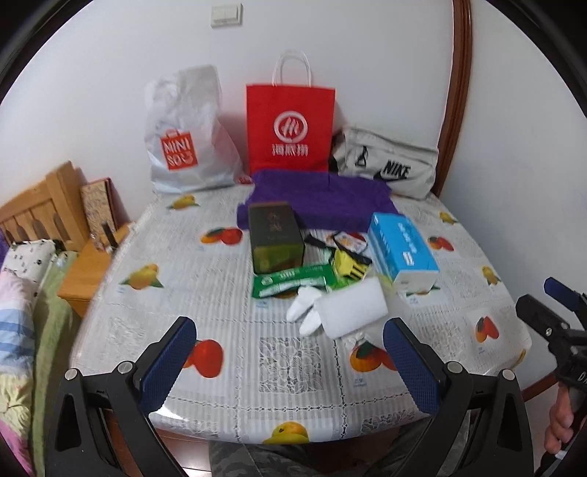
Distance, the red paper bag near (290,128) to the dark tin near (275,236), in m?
about 0.352 meters

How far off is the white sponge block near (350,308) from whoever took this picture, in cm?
about 25.3 centimeters

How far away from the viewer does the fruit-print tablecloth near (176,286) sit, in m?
about 0.330 meters

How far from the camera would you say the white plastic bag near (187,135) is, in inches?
about 16.4 inches

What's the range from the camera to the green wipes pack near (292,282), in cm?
about 32.7 centimeters

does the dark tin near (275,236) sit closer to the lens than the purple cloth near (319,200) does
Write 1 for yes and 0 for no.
1

